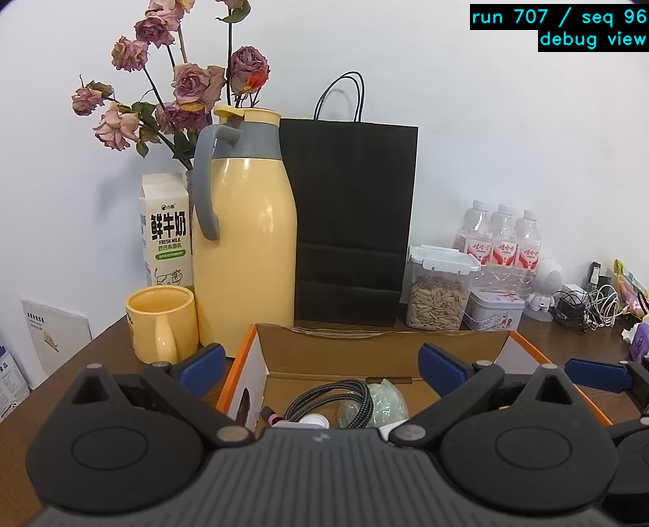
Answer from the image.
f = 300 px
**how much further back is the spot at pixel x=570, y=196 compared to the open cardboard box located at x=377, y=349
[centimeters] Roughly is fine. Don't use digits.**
Nineteen centimetres

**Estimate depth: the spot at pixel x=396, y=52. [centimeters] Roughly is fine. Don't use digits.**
Forty-seven centimetres

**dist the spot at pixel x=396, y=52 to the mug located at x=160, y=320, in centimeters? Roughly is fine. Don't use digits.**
Sixty-one centimetres

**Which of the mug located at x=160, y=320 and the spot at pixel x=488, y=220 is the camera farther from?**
The spot at pixel x=488, y=220

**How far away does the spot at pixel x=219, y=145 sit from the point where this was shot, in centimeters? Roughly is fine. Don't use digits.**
Thirty-three centimetres

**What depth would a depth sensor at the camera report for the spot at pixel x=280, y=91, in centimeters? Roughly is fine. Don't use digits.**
Fifty-one centimetres

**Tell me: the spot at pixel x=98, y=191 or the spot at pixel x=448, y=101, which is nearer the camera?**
The spot at pixel x=448, y=101

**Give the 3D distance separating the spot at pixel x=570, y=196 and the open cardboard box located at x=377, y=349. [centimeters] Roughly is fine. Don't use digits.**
Sixty-two centimetres

